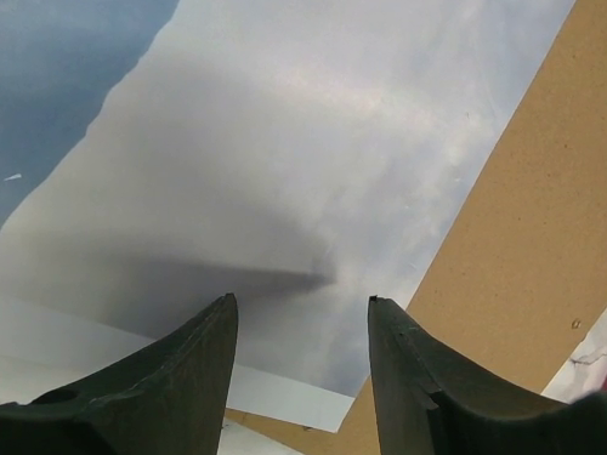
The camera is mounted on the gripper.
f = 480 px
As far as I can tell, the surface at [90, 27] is 0.123 m from the camera.
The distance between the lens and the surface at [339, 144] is 0.154 m.
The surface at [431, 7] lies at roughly 0.154 m from the camera.
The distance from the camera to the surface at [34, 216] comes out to 0.129 m.
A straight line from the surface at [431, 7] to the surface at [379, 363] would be 0.113 m long.
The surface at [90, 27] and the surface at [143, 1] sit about 0.015 m from each other.
